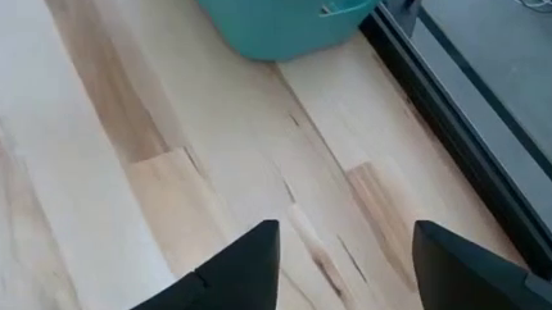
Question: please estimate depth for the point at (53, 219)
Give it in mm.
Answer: Around 226 mm

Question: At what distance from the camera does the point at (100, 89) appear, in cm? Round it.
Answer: Around 27 cm

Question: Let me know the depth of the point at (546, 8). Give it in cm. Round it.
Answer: Around 222 cm

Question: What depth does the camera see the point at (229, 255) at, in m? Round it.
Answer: Around 0.08 m

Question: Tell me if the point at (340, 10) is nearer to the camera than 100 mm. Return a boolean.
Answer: False

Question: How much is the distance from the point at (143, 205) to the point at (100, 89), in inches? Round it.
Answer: Around 3 in

